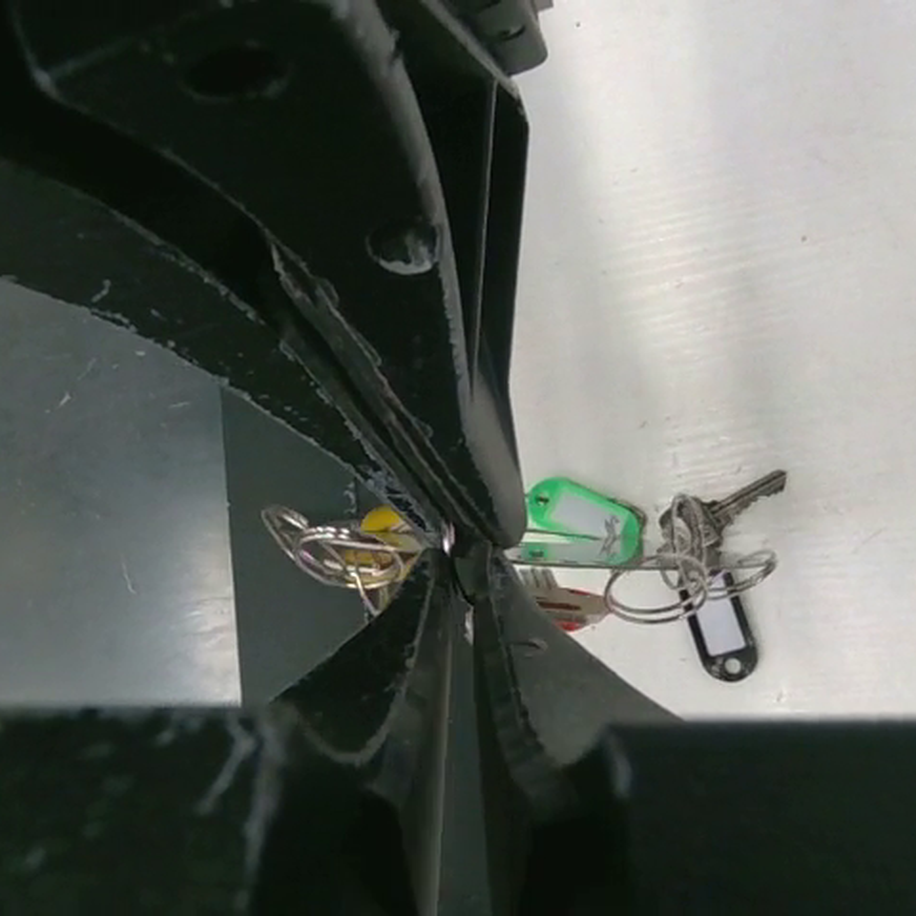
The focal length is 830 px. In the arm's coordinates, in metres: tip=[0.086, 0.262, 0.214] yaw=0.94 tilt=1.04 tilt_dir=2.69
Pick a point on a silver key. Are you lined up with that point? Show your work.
Silver key: pixel (741, 499)
Spot straight below the gripper: (607, 567)
Gap right in the picture ≈ 0.054 m
Gap up in the picture ≈ 0.027 m
Picture right, in the arm's axes = (cos(yaw), sin(yaw)) = (cos(0.94), sin(0.94)) = (0.590, 0.808)
Picture up, in the arm's axes = (-sin(yaw), cos(yaw)) = (-0.808, 0.590)
Move = gap right × picture right + gap up × picture up = 0.054 × (0.590, 0.808) + 0.027 × (-0.808, 0.590) = (0.010, 0.060) m
New position = tip + move = (0.086, 0.262) + (0.010, 0.060) = (0.096, 0.322) m
Length of the move = √(0.010² + 0.060²) = 0.061 m
Lined up (within 0.02 m)? 0.061 ≥ 0.02, so no
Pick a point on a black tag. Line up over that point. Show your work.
Black tag: pixel (722, 640)
Spot straight below the gripper: (607, 567)
Gap right in the picture ≈ 0.044 m
Gap up in the picture ≈ -0.028 m
Picture right, in the arm's axes = (cos(yaw), sin(yaw)) = (cos(0.94), sin(0.94)) = (0.590, 0.808)
Picture up, in the arm's axes = (-sin(yaw), cos(yaw)) = (-0.808, 0.590)
Move = gap right × picture right + gap up × picture up = 0.044 × (0.590, 0.808) + (-0.028) × (-0.808, 0.590) = (0.049, 0.019) m
New position = tip + move = (0.086, 0.262) + (0.049, 0.019) = (0.135, 0.281) m
Length of the move = √(0.049² + 0.019²) = 0.053 m
Already lined up (within 0.02 m)? 0.053 ≥ 0.02, so no
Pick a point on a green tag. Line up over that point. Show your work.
Green tag: pixel (575, 521)
Spot straight below the gripper: (607, 567)
Gap right in the picture ≈ -0.013 m
Gap up in the picture ≈ 0.019 m
Picture right, in the arm's axes = (cos(yaw), sin(yaw)) = (cos(0.94), sin(0.94)) = (0.590, 0.808)
Picture up, in the arm's axes = (-sin(yaw), cos(yaw)) = (-0.808, 0.590)
Move = gap right × picture right + gap up × picture up = -0.013 × (0.590, 0.808) + 0.019 × (-0.808, 0.590) = (-0.023, 0.001) m
New position = tip + move = (0.086, 0.262) + (-0.023, 0.001) = (0.063, 0.263) m
Length of the move = √((-0.023)² + 0.001²) = 0.023 m
Already lined up (within 0.02 m)? 0.023 ≥ 0.02, so no
